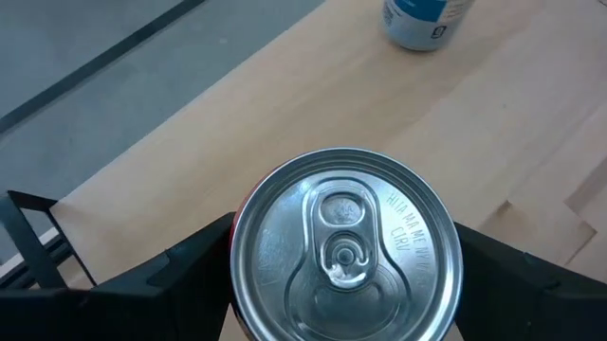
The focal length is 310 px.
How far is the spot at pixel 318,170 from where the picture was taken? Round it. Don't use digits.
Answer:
Eight centimetres
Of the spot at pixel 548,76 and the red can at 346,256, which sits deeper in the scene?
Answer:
The spot at pixel 548,76
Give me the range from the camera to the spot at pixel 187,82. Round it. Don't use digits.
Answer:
One hundred thirty-five centimetres
